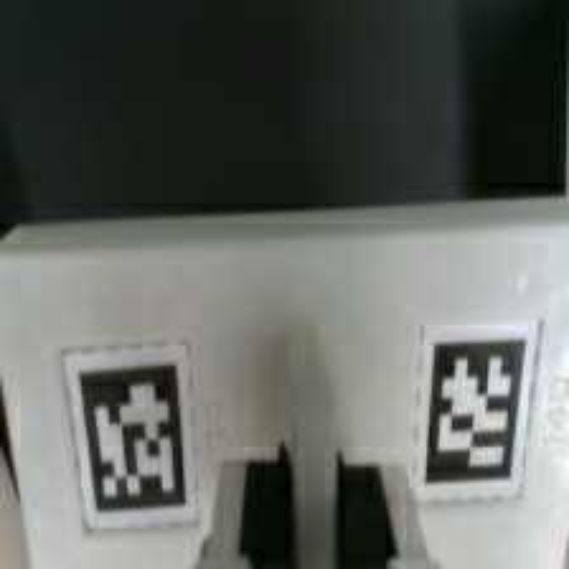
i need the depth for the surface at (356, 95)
~14.6 centimeters
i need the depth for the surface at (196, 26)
~13.7 centimeters
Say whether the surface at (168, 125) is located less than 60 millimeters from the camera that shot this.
nope
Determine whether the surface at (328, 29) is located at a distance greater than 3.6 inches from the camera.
yep
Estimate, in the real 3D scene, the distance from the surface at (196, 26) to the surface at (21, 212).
~7.4 centimeters
